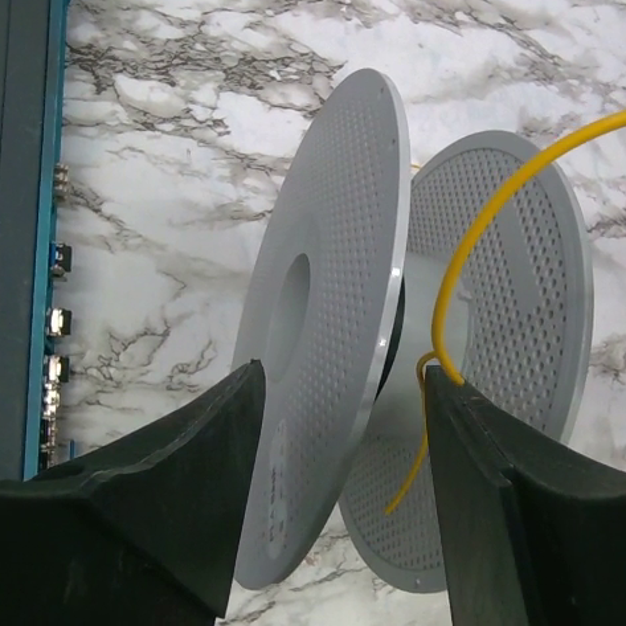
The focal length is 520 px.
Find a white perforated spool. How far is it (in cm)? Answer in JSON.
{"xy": [327, 275], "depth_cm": 16.4}
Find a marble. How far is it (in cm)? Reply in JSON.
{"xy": [197, 89], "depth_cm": 32.2}
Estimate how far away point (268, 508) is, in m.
0.168
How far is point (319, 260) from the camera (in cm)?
17.4
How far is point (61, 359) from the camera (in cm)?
24.7
